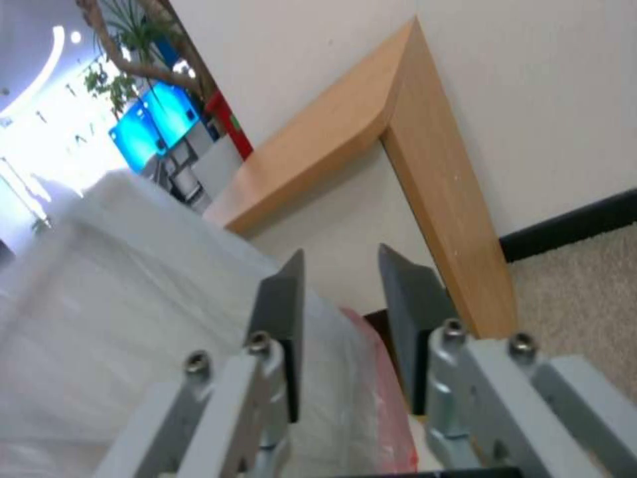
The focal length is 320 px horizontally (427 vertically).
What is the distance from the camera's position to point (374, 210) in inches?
13.39

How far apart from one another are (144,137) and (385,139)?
233.03 inches

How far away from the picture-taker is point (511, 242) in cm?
69.1

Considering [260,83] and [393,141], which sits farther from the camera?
[260,83]

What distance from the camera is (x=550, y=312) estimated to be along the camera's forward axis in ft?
1.95

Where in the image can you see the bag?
(133, 299)

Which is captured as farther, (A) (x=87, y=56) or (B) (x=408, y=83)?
(A) (x=87, y=56)

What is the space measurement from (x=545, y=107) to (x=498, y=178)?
0.394 ft

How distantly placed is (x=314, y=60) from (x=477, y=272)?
0.43 metres

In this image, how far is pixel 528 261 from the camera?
689 mm

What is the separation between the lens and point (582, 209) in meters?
0.63

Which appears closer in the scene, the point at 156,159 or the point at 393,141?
the point at 393,141

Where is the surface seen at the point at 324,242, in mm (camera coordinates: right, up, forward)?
(5, -2, 385)

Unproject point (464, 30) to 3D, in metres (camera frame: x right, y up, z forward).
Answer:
(0.244, 0.266, 0.544)

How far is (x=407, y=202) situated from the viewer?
0.32 m

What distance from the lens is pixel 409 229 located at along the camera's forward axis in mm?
336

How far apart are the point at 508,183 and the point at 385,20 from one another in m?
0.34

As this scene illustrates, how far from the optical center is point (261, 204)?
1.204 feet
